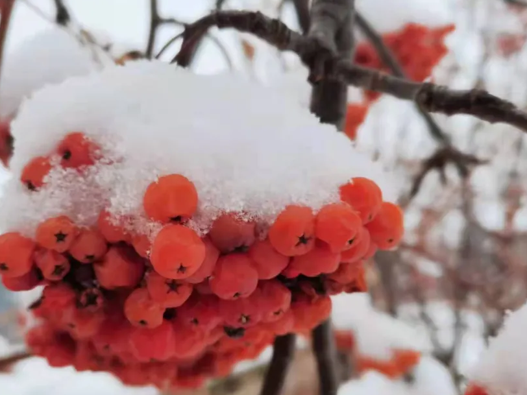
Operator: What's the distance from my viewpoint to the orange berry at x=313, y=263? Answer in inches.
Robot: 5.1in
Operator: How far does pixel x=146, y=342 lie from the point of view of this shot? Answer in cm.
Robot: 13.7cm
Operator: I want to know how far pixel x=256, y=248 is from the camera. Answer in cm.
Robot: 12.9cm
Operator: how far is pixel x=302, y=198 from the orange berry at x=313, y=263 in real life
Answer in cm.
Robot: 1.2cm
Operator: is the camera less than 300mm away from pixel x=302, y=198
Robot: yes
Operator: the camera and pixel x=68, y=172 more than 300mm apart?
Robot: no
